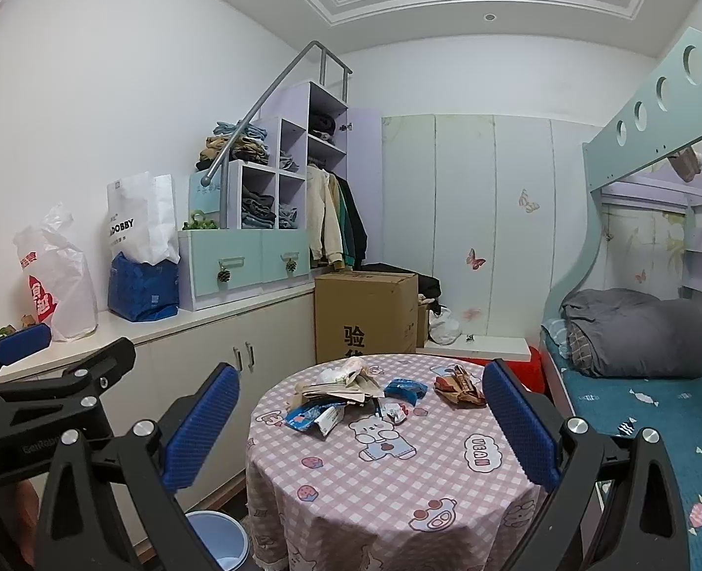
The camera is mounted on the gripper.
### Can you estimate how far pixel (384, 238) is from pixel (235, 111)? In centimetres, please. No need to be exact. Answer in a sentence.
From pixel (235, 111) to pixel (384, 238) it is 128 cm.

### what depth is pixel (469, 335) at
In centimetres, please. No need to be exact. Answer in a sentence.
From the viewpoint of this photo, pixel (469, 335) is 188 cm away.

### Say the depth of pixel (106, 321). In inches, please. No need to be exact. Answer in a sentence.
Pixel (106, 321) appears at a camera distance of 32 in.

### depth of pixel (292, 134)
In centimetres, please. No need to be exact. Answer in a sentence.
Pixel (292, 134) sits 155 cm from the camera.

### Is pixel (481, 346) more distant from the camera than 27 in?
yep

